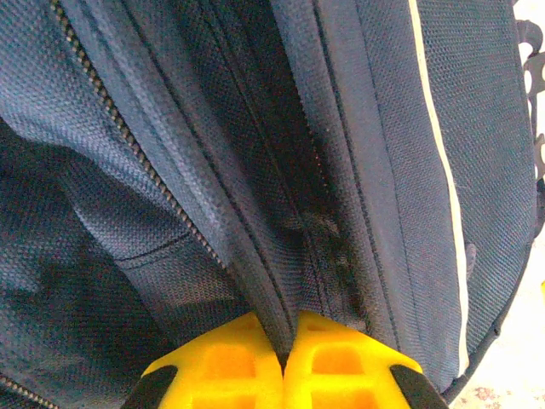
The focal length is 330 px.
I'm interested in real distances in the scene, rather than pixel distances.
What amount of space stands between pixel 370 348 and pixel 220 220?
1.58 inches

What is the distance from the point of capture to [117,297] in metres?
0.082

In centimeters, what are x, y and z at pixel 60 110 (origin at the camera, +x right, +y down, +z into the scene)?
(-3.9, -1.7, 6.1)

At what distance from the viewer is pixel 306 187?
0.083 metres

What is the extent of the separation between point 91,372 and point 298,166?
69 mm

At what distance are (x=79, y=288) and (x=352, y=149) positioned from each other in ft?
0.229

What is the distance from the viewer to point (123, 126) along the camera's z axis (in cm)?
6.1

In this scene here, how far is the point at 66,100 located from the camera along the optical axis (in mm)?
61

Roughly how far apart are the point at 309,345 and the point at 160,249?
0.131 ft

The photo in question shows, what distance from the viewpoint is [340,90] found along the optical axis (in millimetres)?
67

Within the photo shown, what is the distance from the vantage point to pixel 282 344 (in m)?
0.070

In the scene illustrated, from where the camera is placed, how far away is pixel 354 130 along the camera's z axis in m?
0.072

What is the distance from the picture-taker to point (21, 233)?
0.229 ft

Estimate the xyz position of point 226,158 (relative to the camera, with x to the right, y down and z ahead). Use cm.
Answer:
(-0.9, -0.9, 6.6)

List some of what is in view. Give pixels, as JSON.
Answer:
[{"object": "backpack fabric", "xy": [255, 213]}]
